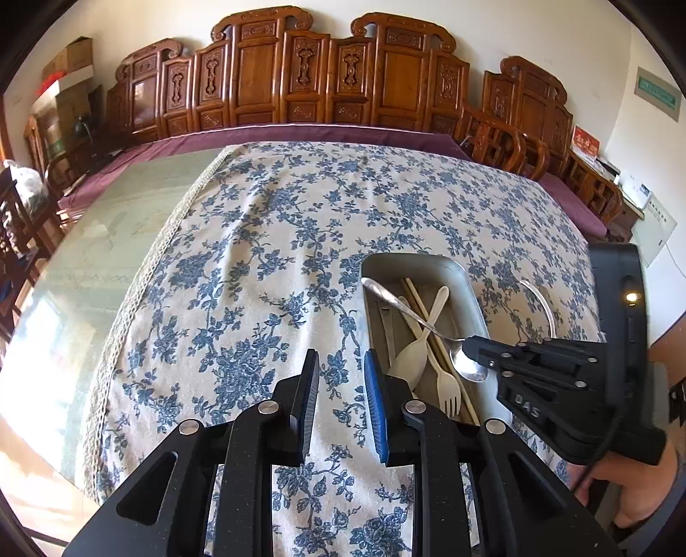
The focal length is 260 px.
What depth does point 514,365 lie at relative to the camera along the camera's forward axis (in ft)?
0.464

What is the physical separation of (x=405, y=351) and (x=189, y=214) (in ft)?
1.346

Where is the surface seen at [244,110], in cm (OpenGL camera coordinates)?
(-48.7, 89.8, -101.2)

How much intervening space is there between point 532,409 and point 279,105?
1.385 meters

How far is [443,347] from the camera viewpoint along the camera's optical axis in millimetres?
265

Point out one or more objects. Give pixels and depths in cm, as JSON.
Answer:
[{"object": "cream fork", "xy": [442, 377], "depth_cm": 22.5}, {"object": "flowered cloth", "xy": [266, 240], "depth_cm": 36.0}]

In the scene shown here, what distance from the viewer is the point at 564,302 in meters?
0.332

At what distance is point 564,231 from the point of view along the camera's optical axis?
0.481 metres

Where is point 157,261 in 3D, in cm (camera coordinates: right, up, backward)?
(-27.4, 4.5, -32.1)

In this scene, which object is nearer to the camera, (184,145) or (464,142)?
(184,145)

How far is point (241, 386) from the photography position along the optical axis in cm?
23.1

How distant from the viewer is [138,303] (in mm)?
273

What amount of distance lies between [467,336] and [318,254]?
21.2cm

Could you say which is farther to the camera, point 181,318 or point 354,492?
point 181,318

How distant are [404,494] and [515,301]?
294mm

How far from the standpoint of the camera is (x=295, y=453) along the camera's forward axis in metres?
0.070

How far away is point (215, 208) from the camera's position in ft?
1.332
